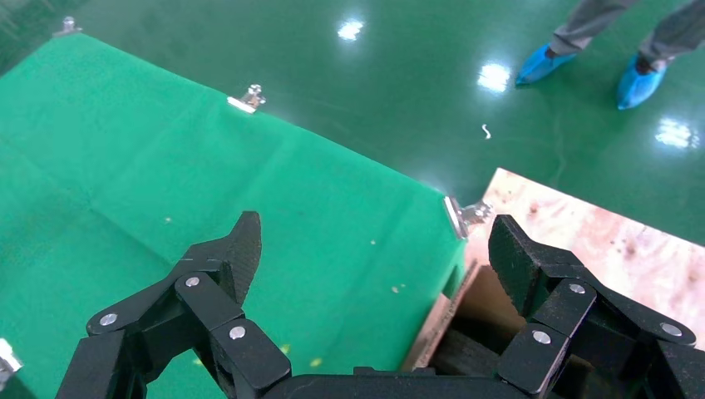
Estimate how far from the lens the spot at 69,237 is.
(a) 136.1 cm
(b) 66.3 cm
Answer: (b)
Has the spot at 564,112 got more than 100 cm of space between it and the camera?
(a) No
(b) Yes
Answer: (a)
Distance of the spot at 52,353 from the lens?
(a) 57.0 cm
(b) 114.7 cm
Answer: (a)
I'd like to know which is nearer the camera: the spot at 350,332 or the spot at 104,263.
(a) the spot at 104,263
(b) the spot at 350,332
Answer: (b)
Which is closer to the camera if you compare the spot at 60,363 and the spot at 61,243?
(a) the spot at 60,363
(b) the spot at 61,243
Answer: (a)
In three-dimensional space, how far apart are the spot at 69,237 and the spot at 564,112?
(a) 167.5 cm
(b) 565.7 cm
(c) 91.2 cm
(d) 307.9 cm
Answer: (c)
